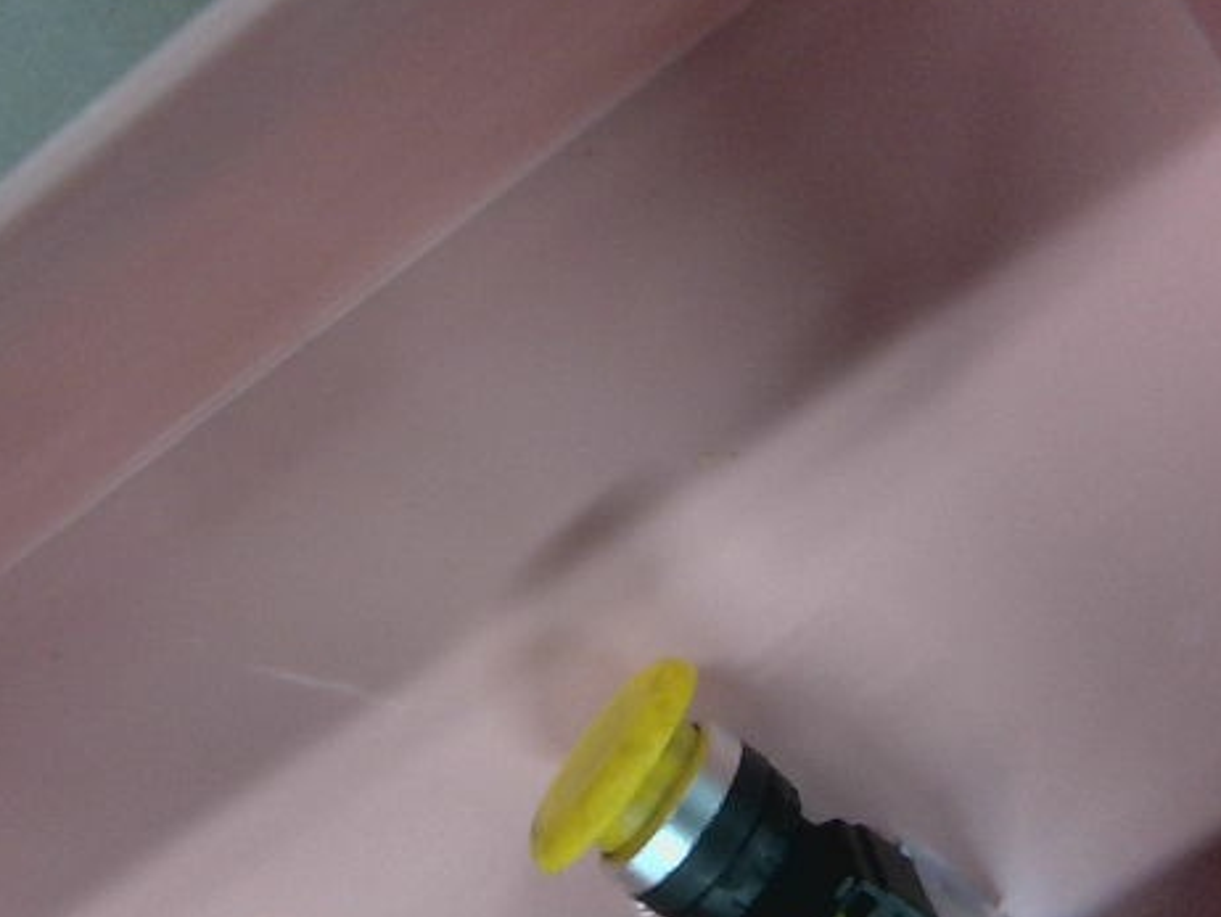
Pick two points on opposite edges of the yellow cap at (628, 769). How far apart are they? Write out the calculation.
Physical size ≈ 3.5 cm
Edges: (563, 868), (694, 673)
Apparent size = √((694 - 563)² + (868 - 673)²) = 235 px
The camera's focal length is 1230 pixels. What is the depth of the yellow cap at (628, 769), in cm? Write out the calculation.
Depth = focal length · physical size / apparent size = 1230 · 3.5 / 235 = 18.3 cm
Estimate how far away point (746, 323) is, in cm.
20.0
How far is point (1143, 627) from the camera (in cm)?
20.1
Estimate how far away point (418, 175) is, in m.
0.175
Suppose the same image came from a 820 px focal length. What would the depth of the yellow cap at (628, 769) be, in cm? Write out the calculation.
Depth = focal length · physical size / apparent size = 820 · 3.5 / 235 = 12.2 cm
